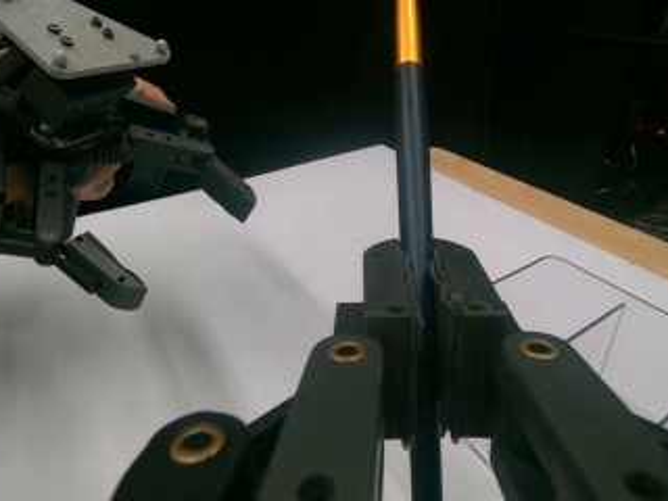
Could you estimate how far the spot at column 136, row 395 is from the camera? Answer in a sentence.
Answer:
The spot at column 136, row 395 has a depth from the camera of 12.0 inches.
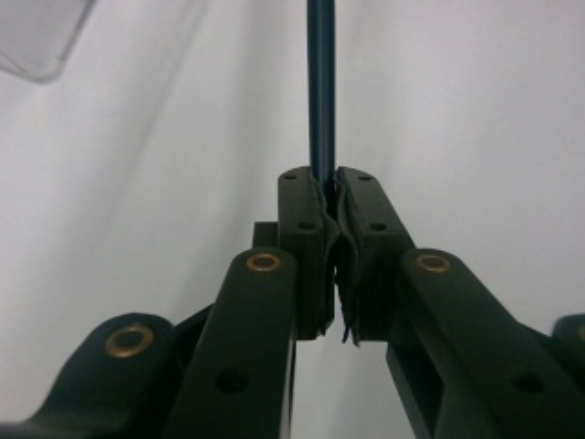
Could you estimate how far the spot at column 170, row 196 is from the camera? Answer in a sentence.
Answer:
The spot at column 170, row 196 has a depth from the camera of 6.4 inches.
